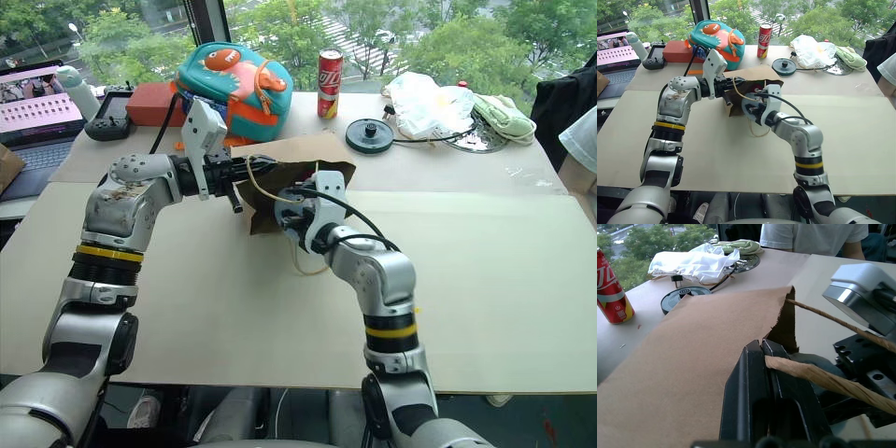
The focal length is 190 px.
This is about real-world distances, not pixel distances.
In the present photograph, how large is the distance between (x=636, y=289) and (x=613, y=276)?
0.429 feet

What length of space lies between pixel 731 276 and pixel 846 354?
436mm

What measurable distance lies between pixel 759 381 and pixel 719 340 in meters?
0.09

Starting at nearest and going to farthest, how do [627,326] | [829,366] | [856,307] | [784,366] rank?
[784,366]
[856,307]
[829,366]
[627,326]

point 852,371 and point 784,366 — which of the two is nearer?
point 784,366

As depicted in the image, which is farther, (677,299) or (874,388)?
(677,299)

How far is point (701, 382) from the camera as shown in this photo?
4.80 inches

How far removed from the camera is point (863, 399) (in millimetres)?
60

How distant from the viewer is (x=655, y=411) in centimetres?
11.8

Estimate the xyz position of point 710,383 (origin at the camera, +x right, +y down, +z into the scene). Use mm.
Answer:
(-22, 30, 118)

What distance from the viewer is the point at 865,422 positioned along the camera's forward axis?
21.2cm

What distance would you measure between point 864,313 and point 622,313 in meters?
0.43

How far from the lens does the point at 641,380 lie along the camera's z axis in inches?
5.61

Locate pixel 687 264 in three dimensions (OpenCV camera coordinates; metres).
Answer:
(-0.159, -0.201, 0.498)

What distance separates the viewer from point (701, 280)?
0.48 metres

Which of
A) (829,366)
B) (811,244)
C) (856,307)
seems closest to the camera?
(856,307)

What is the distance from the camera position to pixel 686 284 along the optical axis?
486mm

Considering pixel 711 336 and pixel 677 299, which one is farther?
pixel 677 299

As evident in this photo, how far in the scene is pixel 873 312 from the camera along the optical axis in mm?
115

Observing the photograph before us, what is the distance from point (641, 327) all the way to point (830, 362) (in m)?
0.36

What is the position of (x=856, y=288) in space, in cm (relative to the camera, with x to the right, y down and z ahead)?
(6.7, -3.0, 11.0)

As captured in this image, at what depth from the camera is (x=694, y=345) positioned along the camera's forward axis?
15.6 centimetres

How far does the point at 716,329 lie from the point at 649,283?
444 mm
